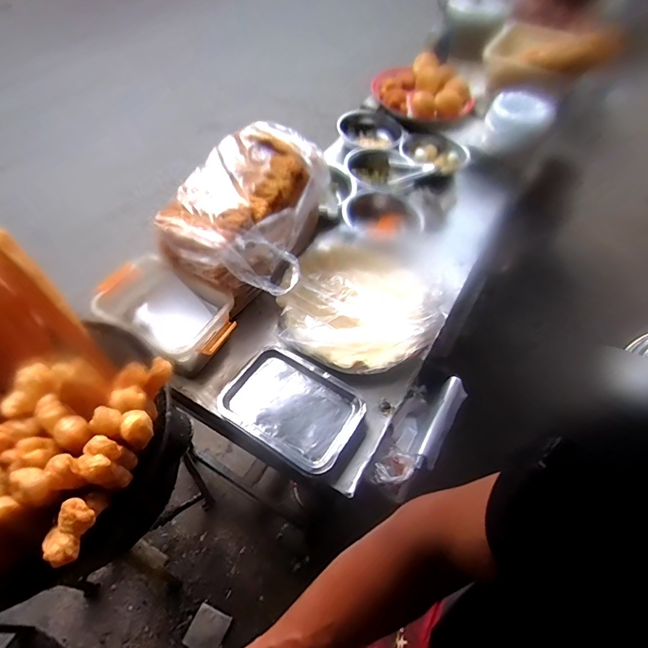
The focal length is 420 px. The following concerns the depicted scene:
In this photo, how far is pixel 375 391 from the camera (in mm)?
951

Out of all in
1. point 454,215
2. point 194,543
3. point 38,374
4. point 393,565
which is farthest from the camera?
point 194,543

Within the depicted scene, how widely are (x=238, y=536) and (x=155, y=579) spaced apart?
253mm

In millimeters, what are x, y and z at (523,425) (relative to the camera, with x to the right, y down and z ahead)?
(685, 349, 1426)

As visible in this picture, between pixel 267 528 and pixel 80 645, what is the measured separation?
551 millimetres

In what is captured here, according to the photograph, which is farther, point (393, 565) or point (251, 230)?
point (251, 230)

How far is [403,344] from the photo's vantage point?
2.805 ft

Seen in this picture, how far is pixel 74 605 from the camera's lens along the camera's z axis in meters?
1.115

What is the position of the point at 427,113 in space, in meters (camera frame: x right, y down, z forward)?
(0.360, -0.734, 1.450)

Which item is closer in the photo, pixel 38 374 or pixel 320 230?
pixel 38 374

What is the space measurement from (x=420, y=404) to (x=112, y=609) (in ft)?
3.348

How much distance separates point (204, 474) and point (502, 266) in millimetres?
1177

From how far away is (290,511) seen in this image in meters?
1.349

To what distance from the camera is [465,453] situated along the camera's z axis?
1428 mm

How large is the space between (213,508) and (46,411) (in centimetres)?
97.7

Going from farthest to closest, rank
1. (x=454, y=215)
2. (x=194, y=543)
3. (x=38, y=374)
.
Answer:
(x=194, y=543) > (x=454, y=215) > (x=38, y=374)

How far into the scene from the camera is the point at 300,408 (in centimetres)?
79.5

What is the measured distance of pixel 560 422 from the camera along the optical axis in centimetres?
143.5

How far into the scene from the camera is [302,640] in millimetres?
378

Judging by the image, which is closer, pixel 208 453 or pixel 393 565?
pixel 393 565

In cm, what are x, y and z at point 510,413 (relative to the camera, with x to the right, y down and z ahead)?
(63.7, 30.5, 141.9)

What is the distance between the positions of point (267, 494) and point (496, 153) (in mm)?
1437

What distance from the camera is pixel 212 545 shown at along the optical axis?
4.221 ft
